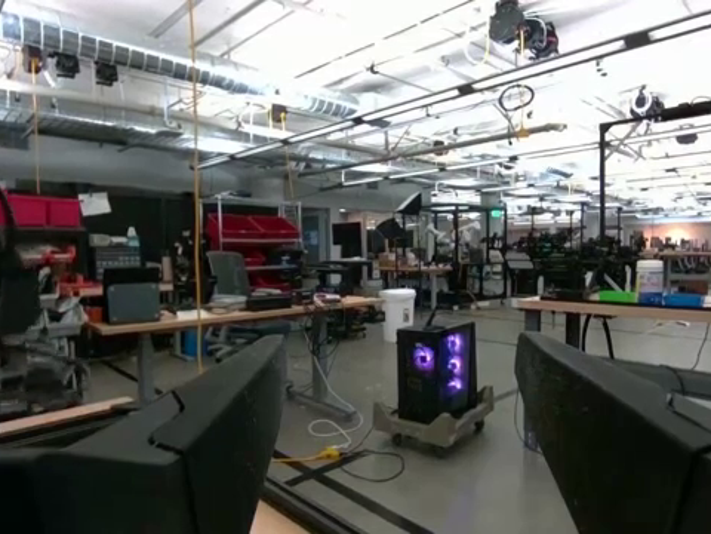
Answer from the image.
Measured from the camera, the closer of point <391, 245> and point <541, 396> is point <541, 396>.
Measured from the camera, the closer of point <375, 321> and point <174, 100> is point <174, 100>.
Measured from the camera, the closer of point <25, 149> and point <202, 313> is point <202, 313>.
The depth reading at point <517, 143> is 4.52 meters.
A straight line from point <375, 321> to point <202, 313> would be 2.74 meters long.
